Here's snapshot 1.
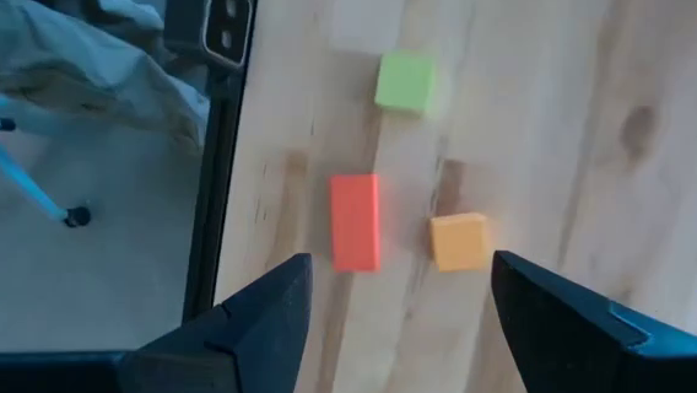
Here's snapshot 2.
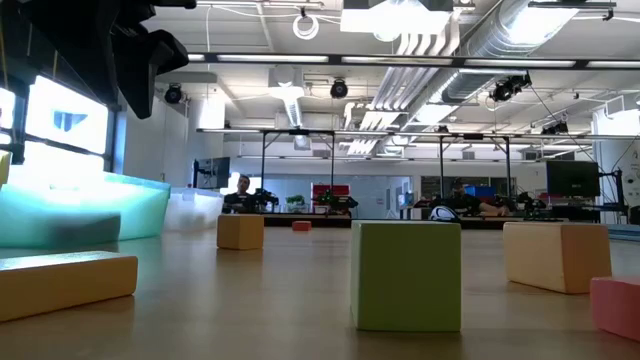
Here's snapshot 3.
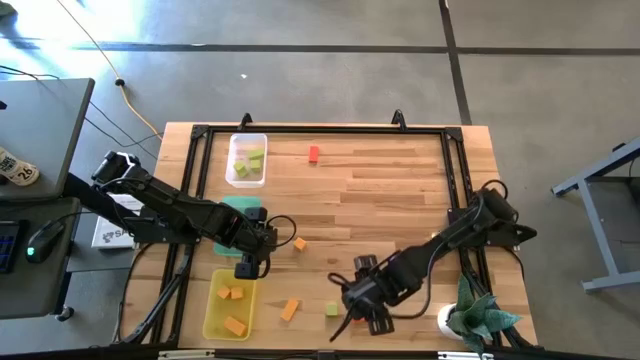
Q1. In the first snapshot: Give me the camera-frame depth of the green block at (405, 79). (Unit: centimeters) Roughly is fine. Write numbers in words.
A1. twenty-two centimetres

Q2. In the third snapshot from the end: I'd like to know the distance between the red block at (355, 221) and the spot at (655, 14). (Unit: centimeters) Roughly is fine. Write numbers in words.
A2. twenty-two centimetres

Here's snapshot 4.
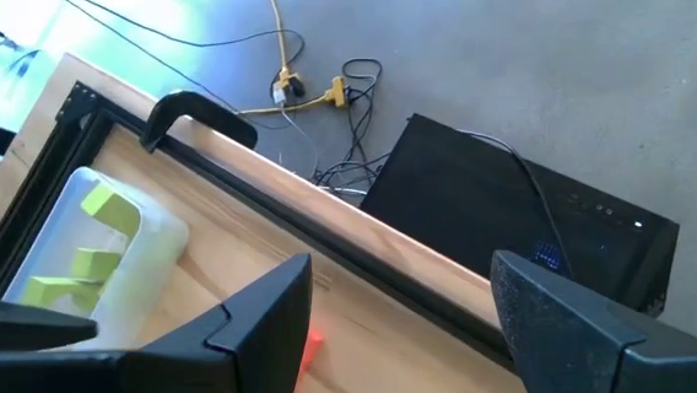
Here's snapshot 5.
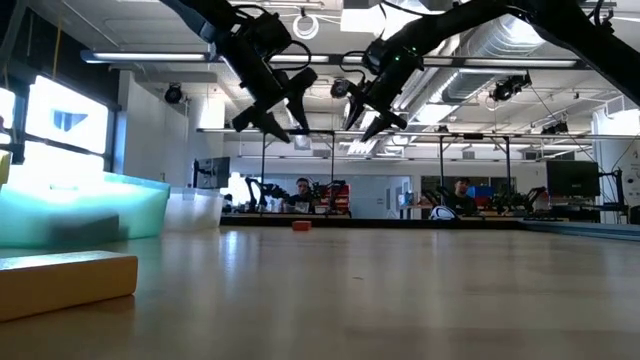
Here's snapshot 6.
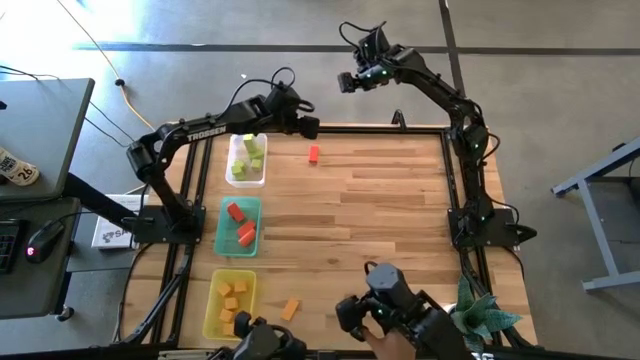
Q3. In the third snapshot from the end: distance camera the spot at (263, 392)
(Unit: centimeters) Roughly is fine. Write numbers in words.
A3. seven centimetres

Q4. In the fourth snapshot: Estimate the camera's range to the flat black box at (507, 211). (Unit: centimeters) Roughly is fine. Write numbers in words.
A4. sixty-five centimetres

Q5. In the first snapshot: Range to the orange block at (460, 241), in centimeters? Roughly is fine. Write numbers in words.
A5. twenty-three centimetres

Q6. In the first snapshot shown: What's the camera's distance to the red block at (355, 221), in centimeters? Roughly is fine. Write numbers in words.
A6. twenty-five centimetres

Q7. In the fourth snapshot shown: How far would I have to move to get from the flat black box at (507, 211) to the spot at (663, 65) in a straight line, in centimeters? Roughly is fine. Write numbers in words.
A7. eighty-three centimetres

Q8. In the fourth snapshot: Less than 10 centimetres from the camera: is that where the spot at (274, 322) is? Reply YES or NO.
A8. YES

